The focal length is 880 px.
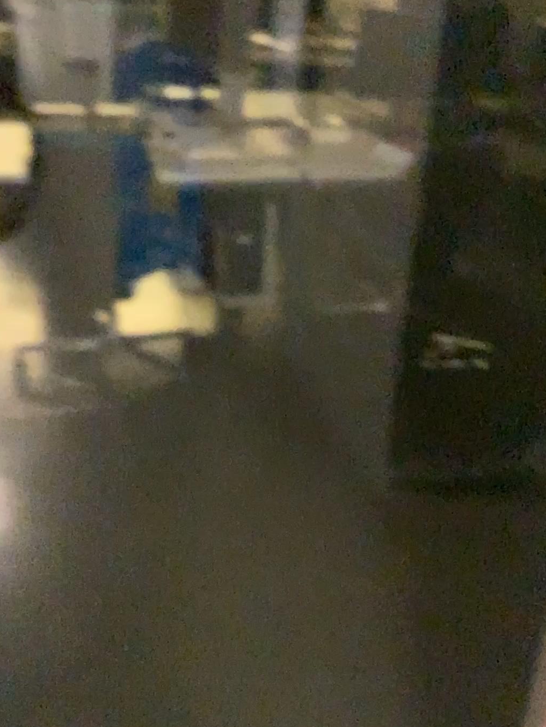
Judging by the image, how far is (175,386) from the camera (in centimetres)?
320

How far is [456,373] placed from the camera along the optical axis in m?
3.48

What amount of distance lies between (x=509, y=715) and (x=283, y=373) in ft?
5.73

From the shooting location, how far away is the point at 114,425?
9.51 ft

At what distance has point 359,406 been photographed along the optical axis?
3181 mm

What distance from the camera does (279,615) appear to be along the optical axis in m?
2.12

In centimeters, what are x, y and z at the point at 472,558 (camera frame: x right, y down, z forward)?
(55, 53, 238)

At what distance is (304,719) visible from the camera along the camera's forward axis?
183 cm

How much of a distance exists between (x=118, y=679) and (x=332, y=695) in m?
0.46

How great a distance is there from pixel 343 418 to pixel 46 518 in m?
1.11

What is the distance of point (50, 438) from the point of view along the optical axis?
2.82 metres

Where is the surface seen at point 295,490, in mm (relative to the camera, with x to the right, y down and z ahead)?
(69, 382, 2643)

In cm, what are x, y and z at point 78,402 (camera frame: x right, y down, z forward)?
(-66, 13, 303)

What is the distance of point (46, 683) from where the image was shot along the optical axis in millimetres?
1884

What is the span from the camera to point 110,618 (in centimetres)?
208

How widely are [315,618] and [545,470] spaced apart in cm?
105
